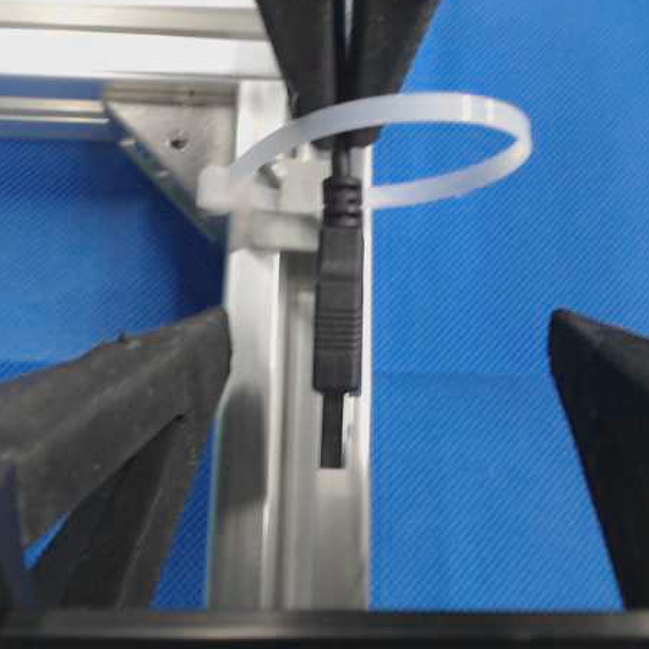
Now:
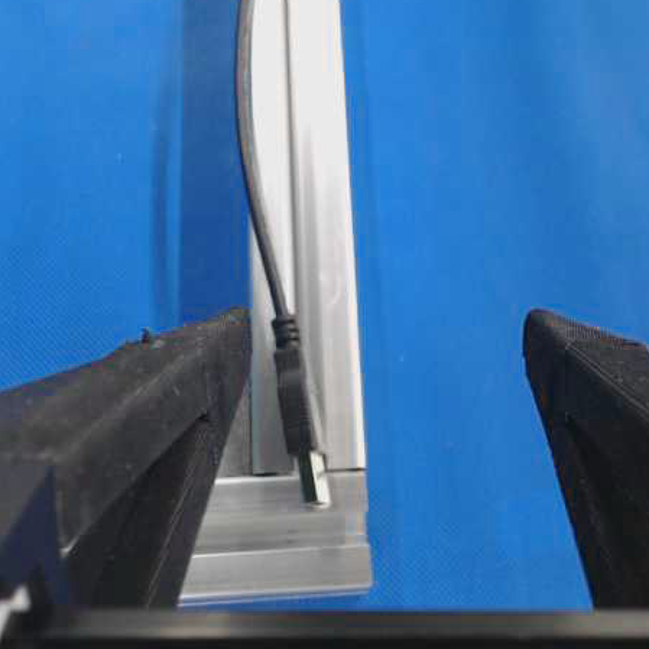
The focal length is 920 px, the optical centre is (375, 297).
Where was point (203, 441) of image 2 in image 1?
on the gripper
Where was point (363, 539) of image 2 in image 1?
out of view
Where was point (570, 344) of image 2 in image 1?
on the gripper
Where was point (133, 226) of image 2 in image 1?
out of view
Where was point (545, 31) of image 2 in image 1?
out of view
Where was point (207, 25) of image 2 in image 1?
out of view
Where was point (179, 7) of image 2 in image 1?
out of view
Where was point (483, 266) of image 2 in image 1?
out of view
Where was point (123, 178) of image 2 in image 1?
out of view
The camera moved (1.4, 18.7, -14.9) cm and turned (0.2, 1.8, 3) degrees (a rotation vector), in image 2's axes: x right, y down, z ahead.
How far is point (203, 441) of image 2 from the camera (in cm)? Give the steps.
Match in image 1: it moves with the camera, so can't triangulate
Depth: about 13.7 cm
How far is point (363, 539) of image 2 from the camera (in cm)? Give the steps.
Match in image 1: out of view, so can't triangulate
Depth: about 24.1 cm
